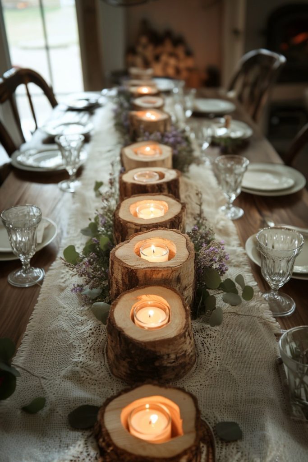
Q: Please give distance of the clear glass goblet at (278, 264) from the lit tea light candle at (150, 422). A rough figure will do.
A: 32 cm
Q: Please give distance of the spot at (132, 268) from the birch log candle holder at (149, 335). A rough figure will do.
A: 11 cm
Q: Please give distance of the spot at (58, 241) from the spot at (86, 362). A rough figure will do.
A: 32 cm
Q: How much further away from here is the spot at (132, 268) than the lit tea light candle at (150, 422)? A rough figure will do.
A: 15 cm
Q: hey which is further back, the birch log candle holder at (149, 335) or the clear glass goblet at (278, 264)
A: The clear glass goblet
Q: Camera distance of the spot at (157, 329)? A rough figure will do.
A: 87 cm
Q: Determine whether the spot at (58, 241) is positioned farther from the camera than the spot at (86, 362). (yes/no)
A: Yes
